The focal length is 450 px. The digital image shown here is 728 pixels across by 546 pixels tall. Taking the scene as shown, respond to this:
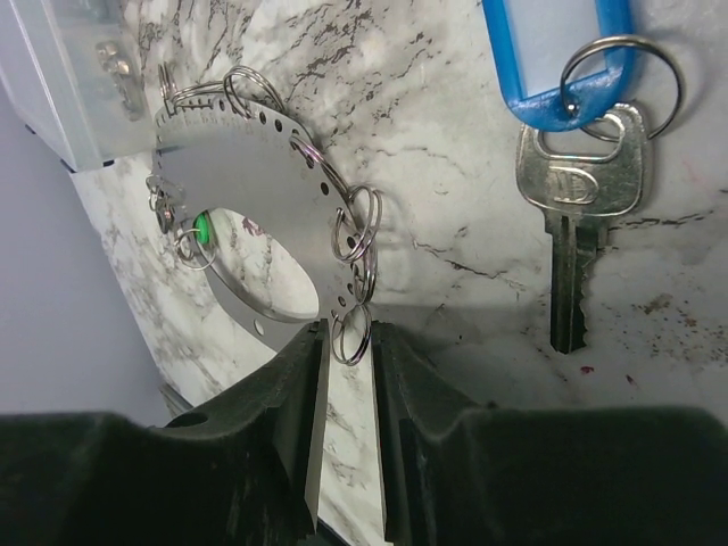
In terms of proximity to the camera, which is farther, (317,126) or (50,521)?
(317,126)

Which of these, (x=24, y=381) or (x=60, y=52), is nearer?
(x=60, y=52)

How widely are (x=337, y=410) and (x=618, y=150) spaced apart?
0.554 ft

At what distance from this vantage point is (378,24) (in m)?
0.104

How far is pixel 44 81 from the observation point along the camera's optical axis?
0.215 m

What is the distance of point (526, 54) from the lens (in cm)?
7.7

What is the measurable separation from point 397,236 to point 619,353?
0.208 feet

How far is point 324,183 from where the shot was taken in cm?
14.2

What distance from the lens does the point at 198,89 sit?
191 mm

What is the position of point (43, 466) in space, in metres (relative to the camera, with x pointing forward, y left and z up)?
(0.031, 0.023, -0.013)

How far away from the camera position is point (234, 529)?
0.209 feet

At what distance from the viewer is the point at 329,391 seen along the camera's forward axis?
0.681 feet

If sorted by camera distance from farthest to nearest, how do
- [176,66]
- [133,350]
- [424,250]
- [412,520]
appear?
[133,350] → [176,66] → [424,250] → [412,520]

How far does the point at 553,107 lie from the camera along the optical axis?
0.252 ft

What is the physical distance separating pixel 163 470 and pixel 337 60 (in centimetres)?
10.8

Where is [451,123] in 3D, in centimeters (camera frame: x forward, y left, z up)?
(9.9, -1.9, 3.4)

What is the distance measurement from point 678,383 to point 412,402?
0.050 m
